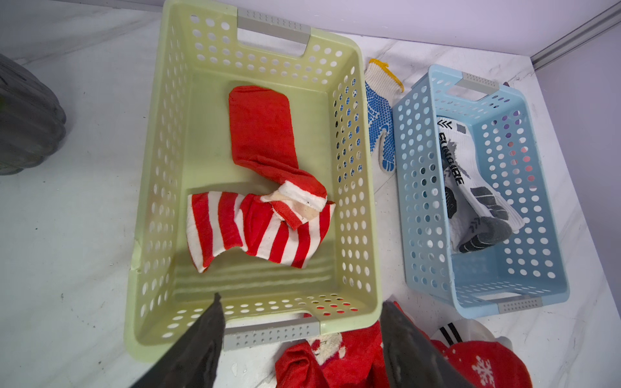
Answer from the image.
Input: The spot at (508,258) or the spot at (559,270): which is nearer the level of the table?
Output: the spot at (508,258)
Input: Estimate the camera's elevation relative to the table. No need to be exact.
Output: 28 cm
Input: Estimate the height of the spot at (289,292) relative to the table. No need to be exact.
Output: 0 cm
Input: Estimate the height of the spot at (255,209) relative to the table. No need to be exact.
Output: 3 cm
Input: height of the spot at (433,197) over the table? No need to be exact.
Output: 7 cm
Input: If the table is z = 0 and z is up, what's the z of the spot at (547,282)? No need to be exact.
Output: 6 cm
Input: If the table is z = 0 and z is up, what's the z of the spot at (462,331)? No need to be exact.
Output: 2 cm
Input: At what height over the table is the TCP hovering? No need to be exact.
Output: 18 cm
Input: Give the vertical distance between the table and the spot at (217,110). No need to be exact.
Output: 0 cm
